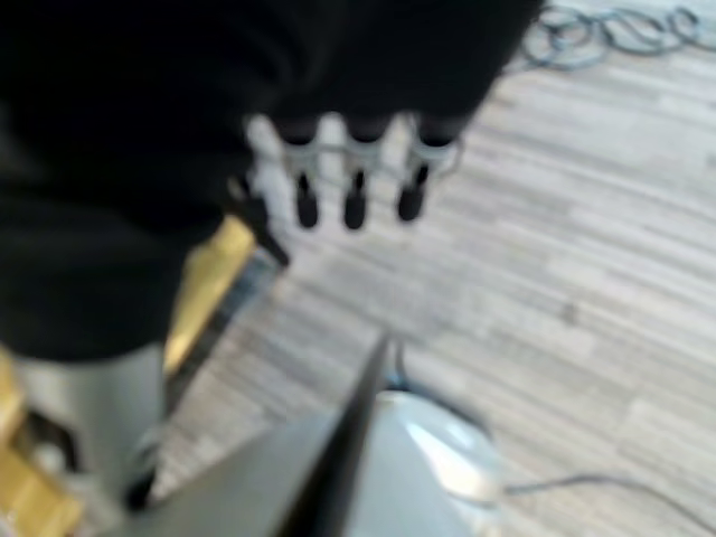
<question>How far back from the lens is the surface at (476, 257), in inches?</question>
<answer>The estimated depth of the surface at (476, 257) from the camera is 25.1 in.</answer>
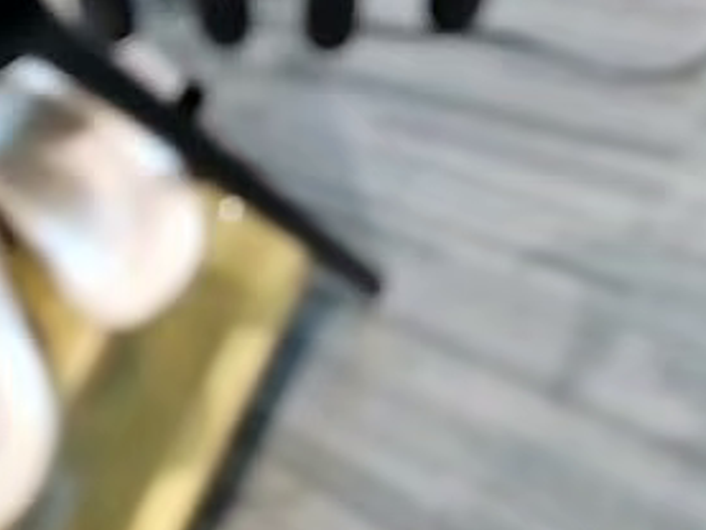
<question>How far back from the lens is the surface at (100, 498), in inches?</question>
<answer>The estimated depth of the surface at (100, 498) from the camera is 25.6 in.</answer>
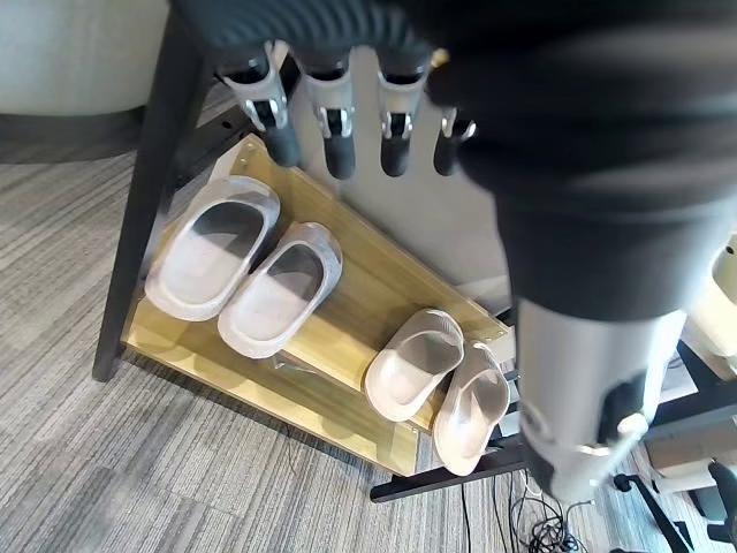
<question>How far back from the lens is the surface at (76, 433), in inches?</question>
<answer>The estimated depth of the surface at (76, 433) from the camera is 20.3 in.</answer>
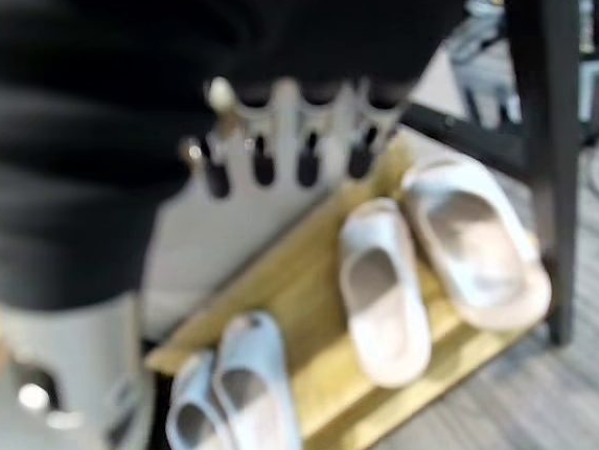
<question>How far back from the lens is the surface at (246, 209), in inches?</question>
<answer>The estimated depth of the surface at (246, 209) from the camera is 21.8 in.</answer>
